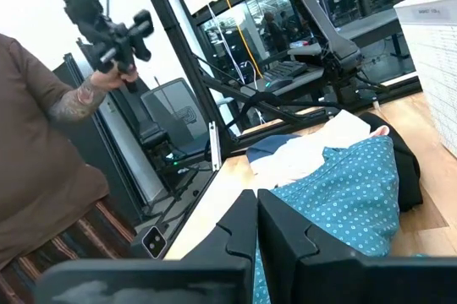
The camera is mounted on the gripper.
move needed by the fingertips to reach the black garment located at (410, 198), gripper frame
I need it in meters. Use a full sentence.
Measured from the fingertips in the gripper frame, the black garment located at (410, 198) lies 0.200 m to the right, 0.112 m down and 0.190 m forward.
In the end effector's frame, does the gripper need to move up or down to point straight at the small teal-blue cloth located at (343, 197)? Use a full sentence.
In gripper coordinates, the vertical direction toward the small teal-blue cloth located at (343, 197) is down.
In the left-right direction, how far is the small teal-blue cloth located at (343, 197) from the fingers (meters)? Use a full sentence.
The horizontal offset in the image from the tool tip to the small teal-blue cloth located at (343, 197) is 0.100 m to the right.
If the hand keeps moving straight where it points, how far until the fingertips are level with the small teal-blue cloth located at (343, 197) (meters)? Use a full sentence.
The approach depth from the fingertips to the small teal-blue cloth located at (343, 197) is about 0.149 m.
